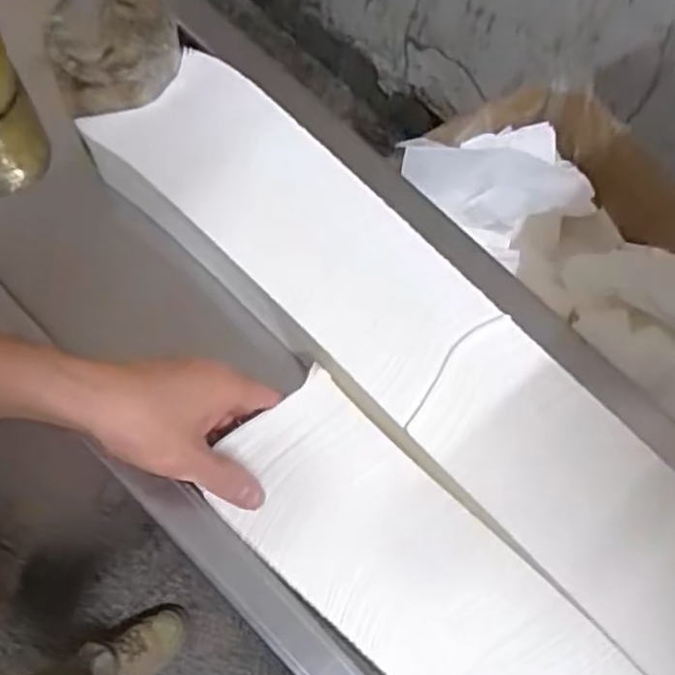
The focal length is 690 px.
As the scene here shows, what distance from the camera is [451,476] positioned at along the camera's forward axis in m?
0.450

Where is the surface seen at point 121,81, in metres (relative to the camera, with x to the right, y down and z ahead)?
(-0.155, -0.180, 0.508)

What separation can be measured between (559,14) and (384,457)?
3.266 feet

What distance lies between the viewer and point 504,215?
77.3 cm

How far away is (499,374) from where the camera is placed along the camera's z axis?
1.570 feet

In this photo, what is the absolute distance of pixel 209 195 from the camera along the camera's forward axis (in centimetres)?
50.6

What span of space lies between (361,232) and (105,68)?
0.218 m

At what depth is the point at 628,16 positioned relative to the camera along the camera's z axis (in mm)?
1091

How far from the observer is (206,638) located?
3.928 ft

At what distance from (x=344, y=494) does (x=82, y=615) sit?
3.232 ft

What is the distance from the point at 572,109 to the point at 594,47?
0.410 metres

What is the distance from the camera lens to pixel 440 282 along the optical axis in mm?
497

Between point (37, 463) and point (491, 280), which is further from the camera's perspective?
point (37, 463)

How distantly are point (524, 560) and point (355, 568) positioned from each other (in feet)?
0.349

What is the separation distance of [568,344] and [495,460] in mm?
104

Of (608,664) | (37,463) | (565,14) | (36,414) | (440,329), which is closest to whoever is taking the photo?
(36,414)

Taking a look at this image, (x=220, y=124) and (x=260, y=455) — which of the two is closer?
(x=260, y=455)

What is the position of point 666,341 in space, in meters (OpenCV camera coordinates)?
(0.334, 0.008, 0.726)

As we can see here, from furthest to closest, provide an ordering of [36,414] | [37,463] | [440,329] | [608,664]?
[37,463], [440,329], [608,664], [36,414]

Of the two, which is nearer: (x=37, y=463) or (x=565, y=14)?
(x=565, y=14)

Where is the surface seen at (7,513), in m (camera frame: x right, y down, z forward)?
(-0.649, 0.346, 1.274)

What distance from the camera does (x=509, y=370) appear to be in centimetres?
47.9

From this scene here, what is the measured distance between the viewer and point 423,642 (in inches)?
15.81
